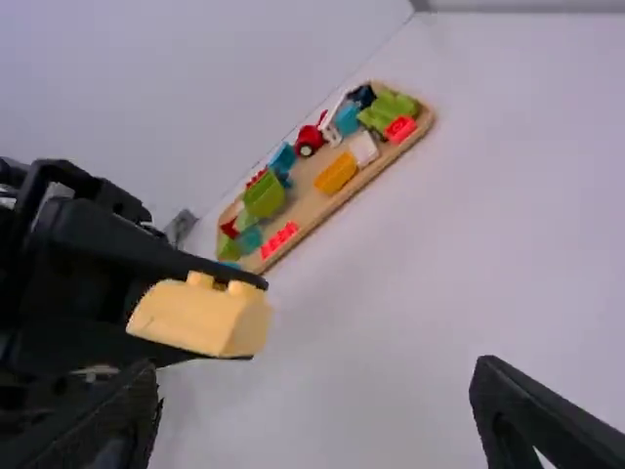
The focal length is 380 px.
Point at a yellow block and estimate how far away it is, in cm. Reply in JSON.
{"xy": [196, 317], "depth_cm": 11.4}
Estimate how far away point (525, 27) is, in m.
0.46
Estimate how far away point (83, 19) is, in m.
0.64
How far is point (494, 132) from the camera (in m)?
0.38
